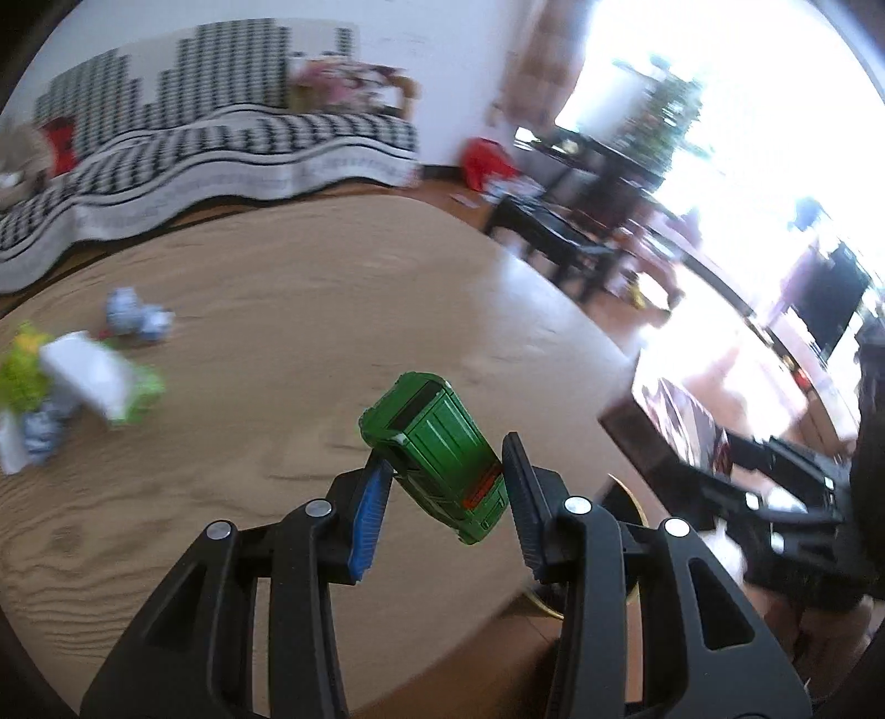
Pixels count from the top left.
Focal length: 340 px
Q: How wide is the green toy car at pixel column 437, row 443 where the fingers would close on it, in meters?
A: The width of the green toy car at pixel column 437, row 443 is 0.034 meters.
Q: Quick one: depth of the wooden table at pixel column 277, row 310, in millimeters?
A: Measured from the camera, the wooden table at pixel column 277, row 310 is 285 millimeters away.
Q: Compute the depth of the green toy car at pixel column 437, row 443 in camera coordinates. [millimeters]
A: The range from the camera to the green toy car at pixel column 437, row 443 is 106 millimeters.
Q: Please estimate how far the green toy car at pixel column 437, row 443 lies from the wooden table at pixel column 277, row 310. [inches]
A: The direct distance between the green toy car at pixel column 437, row 443 and the wooden table at pixel column 277, row 310 works out to 9.7 inches.
